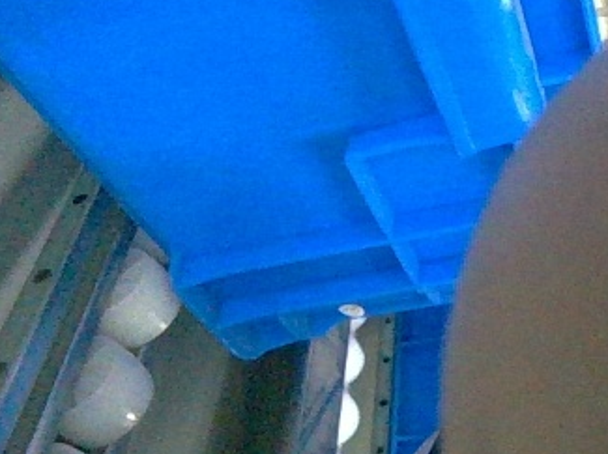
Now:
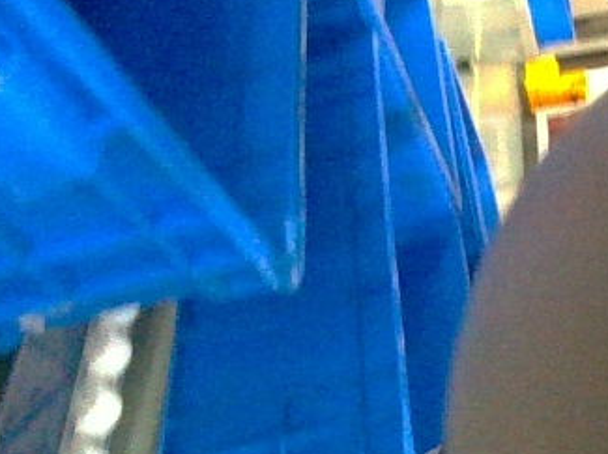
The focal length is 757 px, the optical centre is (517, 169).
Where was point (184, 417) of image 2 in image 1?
[415, 433]
